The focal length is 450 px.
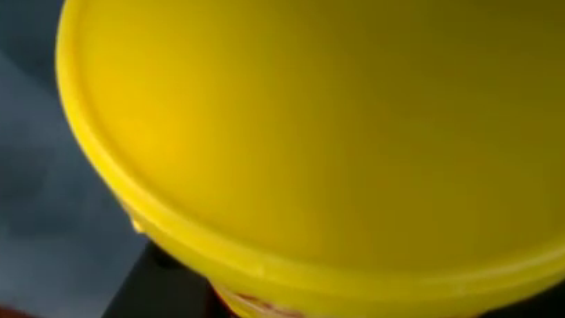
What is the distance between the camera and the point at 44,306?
26.6 centimetres

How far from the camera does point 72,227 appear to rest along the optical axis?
0.955ft

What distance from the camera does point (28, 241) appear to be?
28.9 centimetres

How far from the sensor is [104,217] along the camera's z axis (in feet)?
0.96

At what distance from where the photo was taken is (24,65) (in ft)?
1.21

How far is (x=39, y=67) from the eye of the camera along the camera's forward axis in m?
0.36

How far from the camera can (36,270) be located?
0.28 metres

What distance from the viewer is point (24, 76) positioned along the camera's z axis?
0.36m
